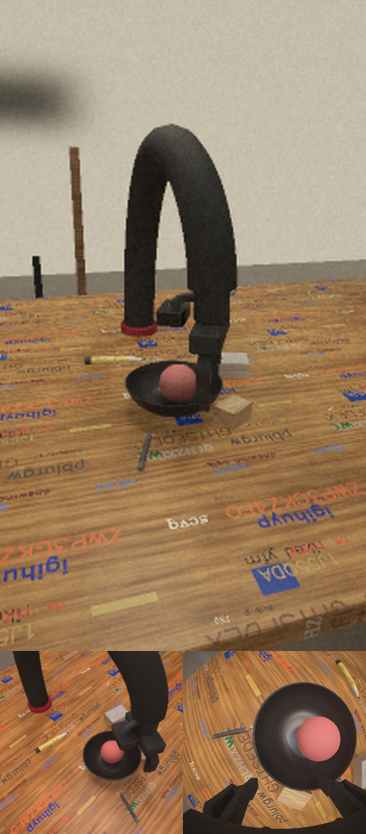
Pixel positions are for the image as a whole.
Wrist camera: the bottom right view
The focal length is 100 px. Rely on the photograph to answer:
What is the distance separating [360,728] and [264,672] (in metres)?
0.26

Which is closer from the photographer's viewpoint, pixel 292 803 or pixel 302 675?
pixel 292 803

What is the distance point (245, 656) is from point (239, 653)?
0.102 ft

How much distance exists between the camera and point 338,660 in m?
0.15

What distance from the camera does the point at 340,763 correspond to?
0.452ft

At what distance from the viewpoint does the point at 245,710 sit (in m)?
0.18

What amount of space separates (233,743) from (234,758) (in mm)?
30

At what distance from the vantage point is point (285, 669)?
6.82 inches

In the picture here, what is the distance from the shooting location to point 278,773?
0.469ft

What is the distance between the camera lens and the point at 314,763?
0.537 feet

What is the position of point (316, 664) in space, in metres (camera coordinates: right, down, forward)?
(0.099, -0.191, 0.169)

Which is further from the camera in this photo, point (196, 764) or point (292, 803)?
point (196, 764)

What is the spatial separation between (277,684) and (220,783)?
0.24m

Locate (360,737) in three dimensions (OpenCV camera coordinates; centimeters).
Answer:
(20.4, -1.4, 16.6)

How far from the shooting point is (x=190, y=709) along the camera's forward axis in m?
0.19

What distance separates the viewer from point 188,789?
0.19m
